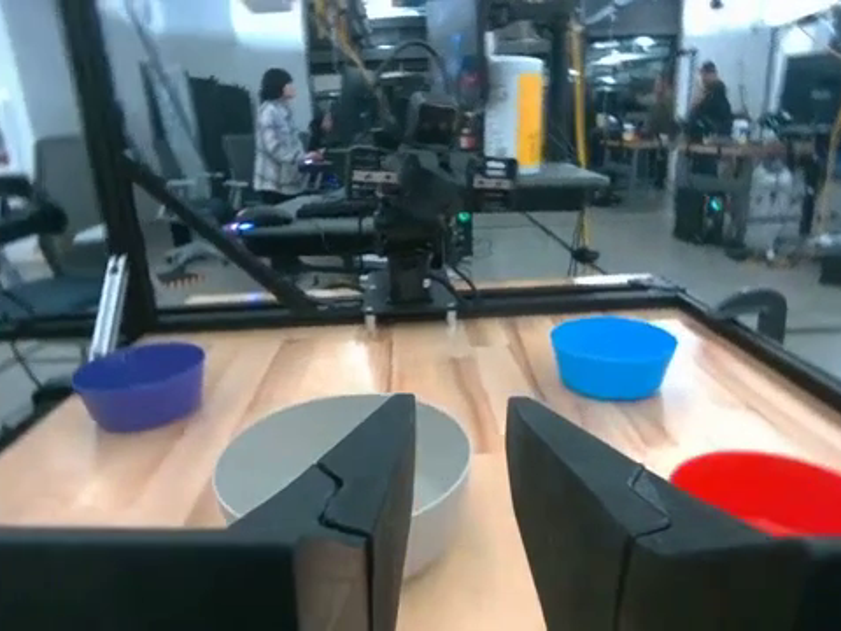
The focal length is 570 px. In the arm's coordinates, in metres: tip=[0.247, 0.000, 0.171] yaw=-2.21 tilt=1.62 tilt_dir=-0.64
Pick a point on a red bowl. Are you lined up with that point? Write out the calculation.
Red bowl: at (794, 498)
Going straight down, the gripper lands: below the picture
Gap right in the picture ≈ 0.212 m
Gap up in the picture ≈ 0.194 m
Picture right, in the arm's axes = (cos(yaw), sin(yaw)) = (cos(-2.21), sin(-2.21)) = (-0.597, -0.803)
Picture up, in the arm's axes = (-sin(yaw), cos(yaw)) = (0.803, -0.597)
Move = gap right × picture right + gap up × picture up = 0.212 × (-0.597, -0.803) + 0.194 × (0.803, -0.597) = (0.029, -0.286) m
Target = tip + move = (0.247, 0.000) + (0.029, -0.286) = (0.276, -0.286) m
Length of the move = √(0.029² + (-0.286)²) = 0.287 m
Lined up (within 0.02 m)? 0.287 ≥ 0.02, so no
